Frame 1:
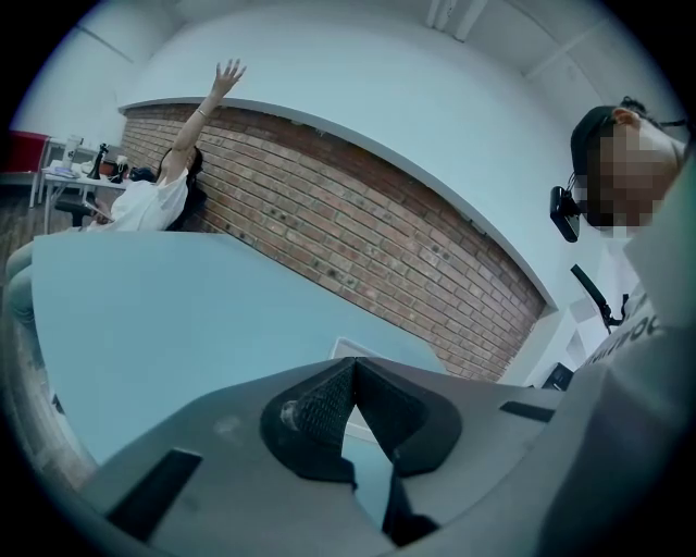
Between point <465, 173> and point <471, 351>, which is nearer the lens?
point <465, 173>
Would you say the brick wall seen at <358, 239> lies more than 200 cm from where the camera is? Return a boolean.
False
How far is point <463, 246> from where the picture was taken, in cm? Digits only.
76.4
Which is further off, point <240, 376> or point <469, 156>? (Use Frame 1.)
point <469, 156>
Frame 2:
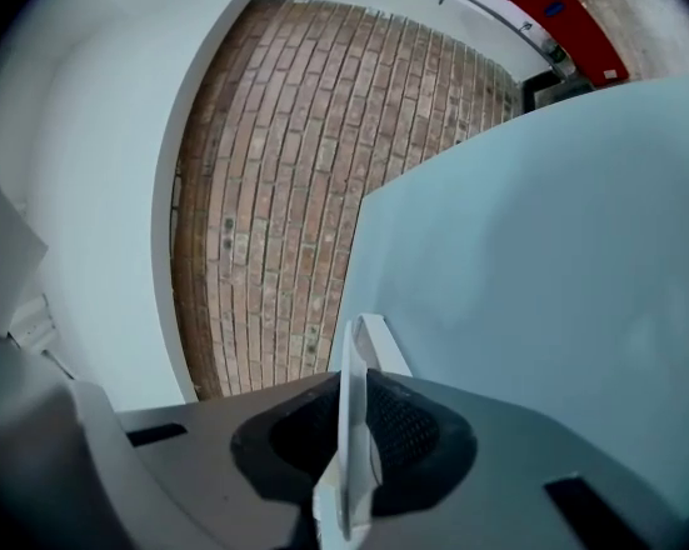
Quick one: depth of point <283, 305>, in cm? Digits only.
70.8
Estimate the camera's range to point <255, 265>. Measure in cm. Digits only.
65.8
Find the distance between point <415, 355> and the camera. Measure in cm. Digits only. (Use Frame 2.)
17.4
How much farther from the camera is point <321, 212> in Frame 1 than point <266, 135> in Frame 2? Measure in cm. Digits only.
20.3
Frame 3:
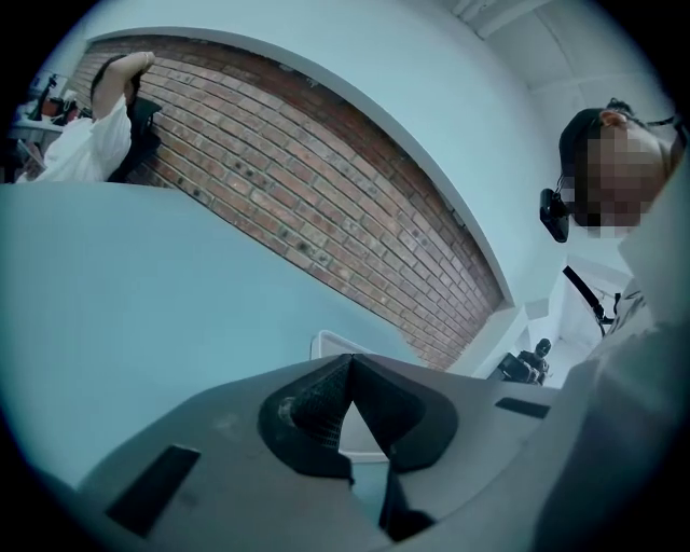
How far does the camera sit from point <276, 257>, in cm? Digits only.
61.2
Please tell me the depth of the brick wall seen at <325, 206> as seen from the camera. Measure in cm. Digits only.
62.8
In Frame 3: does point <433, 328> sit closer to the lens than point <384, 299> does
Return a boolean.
False
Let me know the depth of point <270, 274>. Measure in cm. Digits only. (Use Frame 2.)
67.1
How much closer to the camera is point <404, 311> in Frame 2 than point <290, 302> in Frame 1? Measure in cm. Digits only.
28.9
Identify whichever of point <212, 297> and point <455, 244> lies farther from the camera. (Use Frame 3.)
point <455, 244>
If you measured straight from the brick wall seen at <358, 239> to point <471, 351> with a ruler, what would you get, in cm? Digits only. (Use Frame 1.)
100.6
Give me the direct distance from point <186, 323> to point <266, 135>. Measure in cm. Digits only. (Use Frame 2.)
81.6
